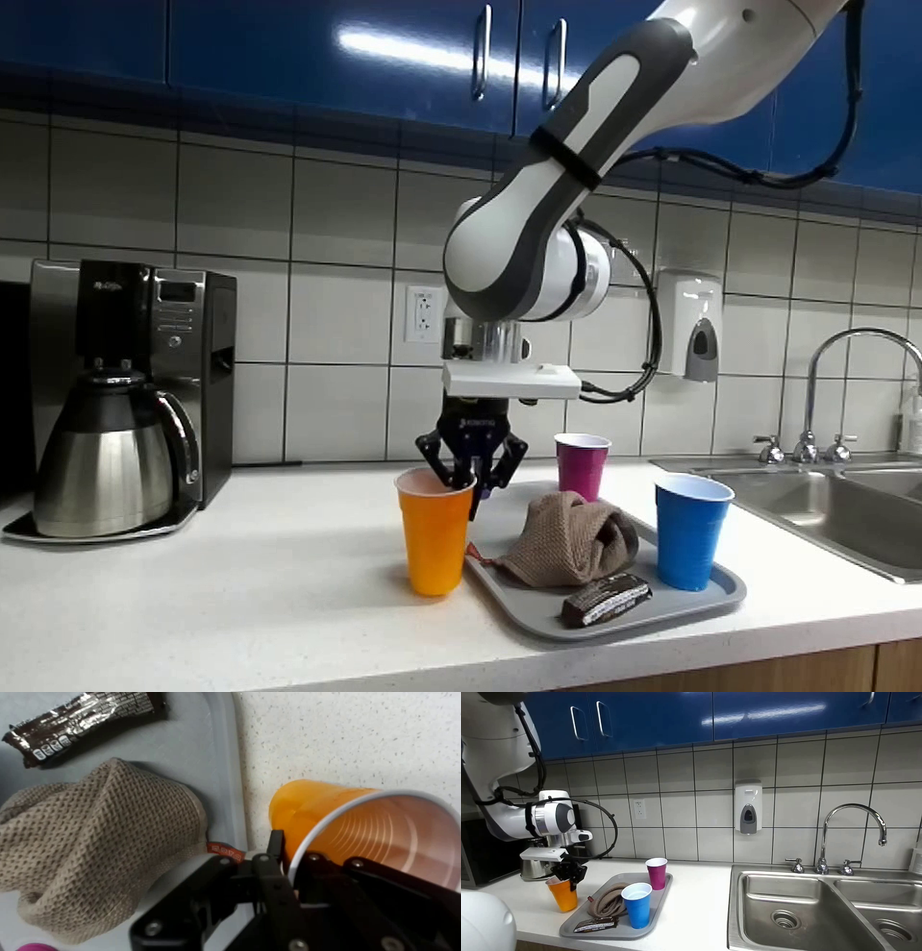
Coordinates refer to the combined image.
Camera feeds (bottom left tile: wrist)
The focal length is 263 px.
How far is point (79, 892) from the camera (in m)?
0.175
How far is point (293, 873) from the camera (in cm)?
12.7
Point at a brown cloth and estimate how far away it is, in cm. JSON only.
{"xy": [108, 846], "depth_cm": 17.4}
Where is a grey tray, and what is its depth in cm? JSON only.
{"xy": [190, 745], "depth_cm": 22.5}
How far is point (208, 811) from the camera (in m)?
0.247
